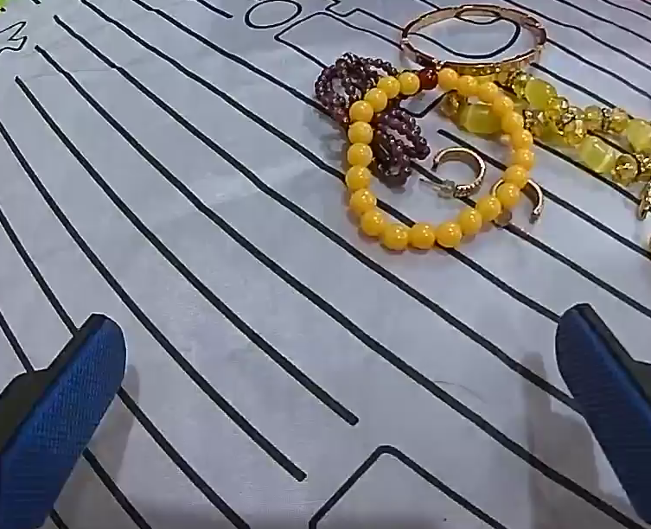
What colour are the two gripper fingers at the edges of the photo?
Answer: Blue
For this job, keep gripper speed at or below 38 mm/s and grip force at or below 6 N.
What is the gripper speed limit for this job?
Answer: 38 mm/s
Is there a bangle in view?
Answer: Yes, a gold-coloured one
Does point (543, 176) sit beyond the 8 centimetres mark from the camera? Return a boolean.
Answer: true
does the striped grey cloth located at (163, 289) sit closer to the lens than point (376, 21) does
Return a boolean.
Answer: true
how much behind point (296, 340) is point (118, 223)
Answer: approximately 2.4 centimetres
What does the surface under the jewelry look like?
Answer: Pale grey with black lines
